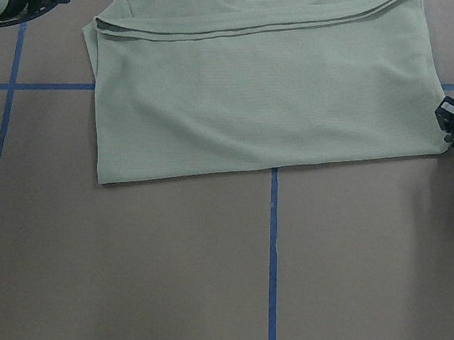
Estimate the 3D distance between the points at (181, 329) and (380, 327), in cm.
26.2
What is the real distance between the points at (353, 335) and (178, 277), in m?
0.25
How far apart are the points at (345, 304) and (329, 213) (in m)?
0.13
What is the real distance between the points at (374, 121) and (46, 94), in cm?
49.9
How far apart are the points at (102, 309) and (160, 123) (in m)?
0.27
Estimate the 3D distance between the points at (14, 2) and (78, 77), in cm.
23.9
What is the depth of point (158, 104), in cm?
84.7
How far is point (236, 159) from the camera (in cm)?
84.6
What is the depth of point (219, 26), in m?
0.92
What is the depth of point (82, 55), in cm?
91.4
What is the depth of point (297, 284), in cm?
79.4
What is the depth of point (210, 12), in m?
0.93
